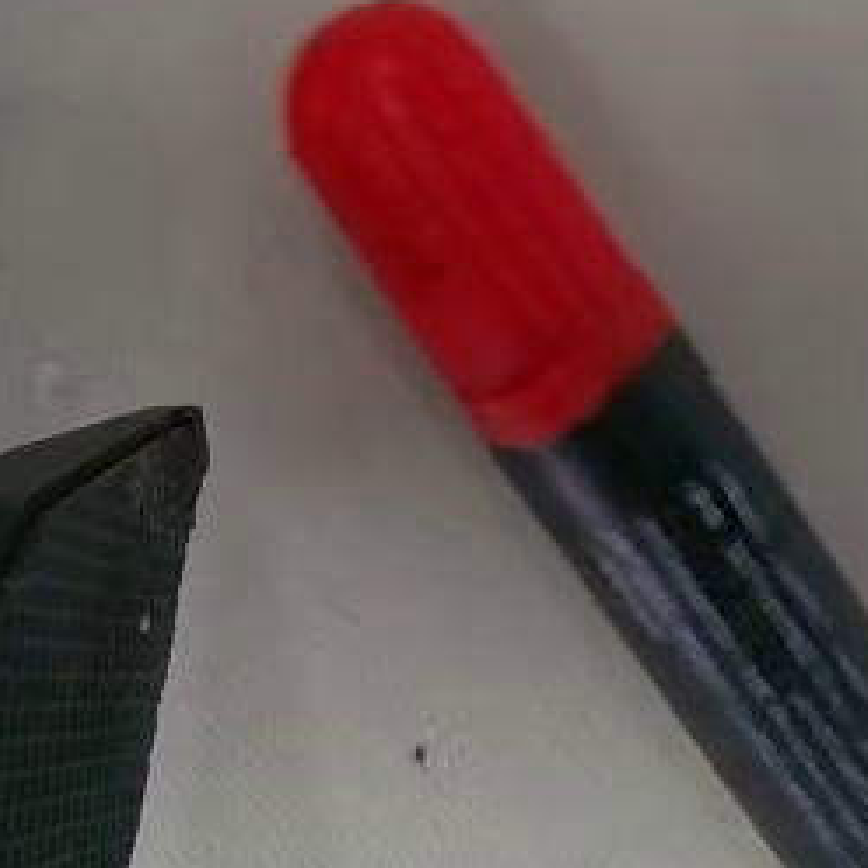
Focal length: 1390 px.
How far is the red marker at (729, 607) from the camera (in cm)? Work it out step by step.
Actual size ≈ 1.7 cm
Edge pixels: (644, 666), (820, 546)
Size in the image = √((820 - 644)² + (666 - 546)²) = 213 px
Distance from the camera = focal length · actual size / size in the image = 1390 · 1.7 / 213 = 11.1 cm
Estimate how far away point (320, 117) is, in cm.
10.7
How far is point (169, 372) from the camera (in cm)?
11.4
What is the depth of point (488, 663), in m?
0.121
